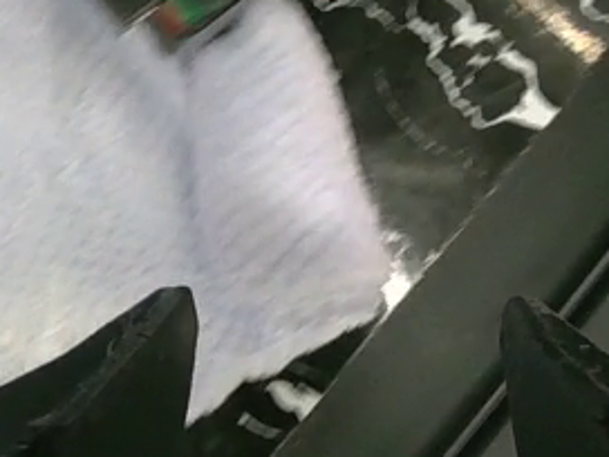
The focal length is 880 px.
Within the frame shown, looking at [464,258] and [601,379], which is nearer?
[601,379]

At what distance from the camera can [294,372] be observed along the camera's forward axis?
24.0 centimetres

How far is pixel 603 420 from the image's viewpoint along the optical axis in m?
0.092

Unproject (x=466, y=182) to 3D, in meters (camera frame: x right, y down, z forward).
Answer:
(0.046, -0.013, 0.245)

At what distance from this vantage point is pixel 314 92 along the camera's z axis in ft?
0.768

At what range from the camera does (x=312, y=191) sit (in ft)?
0.759

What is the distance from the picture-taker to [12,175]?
0.236 m

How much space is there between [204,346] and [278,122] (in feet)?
0.202

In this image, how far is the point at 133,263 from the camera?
23.1 centimetres

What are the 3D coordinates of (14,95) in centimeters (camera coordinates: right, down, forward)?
(-7.7, -3.6, 23.7)

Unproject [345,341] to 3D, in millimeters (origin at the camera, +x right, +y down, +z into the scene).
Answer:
(12, 31, 241)

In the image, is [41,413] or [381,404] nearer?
[41,413]

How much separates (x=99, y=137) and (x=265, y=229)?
0.050 m

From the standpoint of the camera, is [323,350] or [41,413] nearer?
[41,413]

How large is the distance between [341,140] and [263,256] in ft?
0.125

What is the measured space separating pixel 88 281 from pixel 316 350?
2.50 inches

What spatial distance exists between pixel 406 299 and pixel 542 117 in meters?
0.065

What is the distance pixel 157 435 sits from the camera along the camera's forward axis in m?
0.129

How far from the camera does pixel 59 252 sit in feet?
0.771

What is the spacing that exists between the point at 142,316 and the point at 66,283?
0.358 feet

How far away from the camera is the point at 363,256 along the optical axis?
0.775 feet
